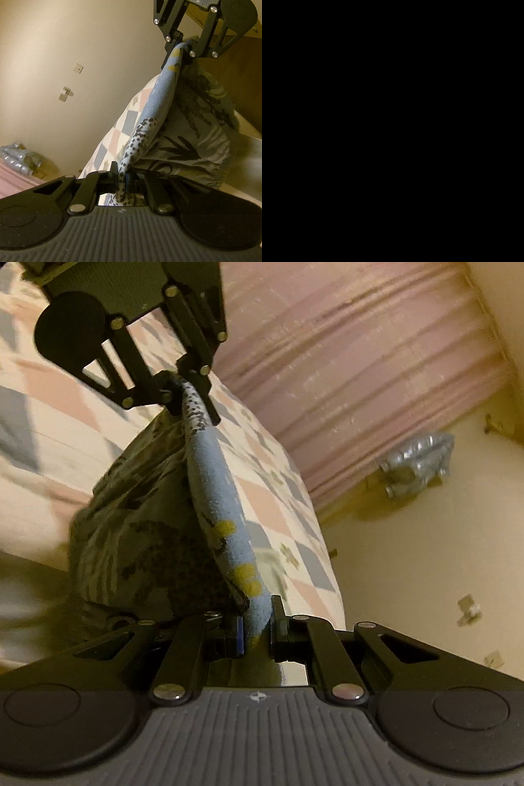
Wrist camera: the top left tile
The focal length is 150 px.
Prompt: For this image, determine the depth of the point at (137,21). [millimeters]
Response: Somewhere near 1390 mm.

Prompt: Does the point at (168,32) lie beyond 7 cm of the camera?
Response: yes

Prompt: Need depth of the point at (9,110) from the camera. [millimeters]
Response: Around 1619 mm.

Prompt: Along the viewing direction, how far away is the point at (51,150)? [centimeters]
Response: The point at (51,150) sits about 207.9 cm away.

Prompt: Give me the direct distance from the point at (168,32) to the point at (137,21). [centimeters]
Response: Looks like 170.3 cm.

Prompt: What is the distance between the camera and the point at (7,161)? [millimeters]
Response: The camera is 1625 mm from the point at (7,161).

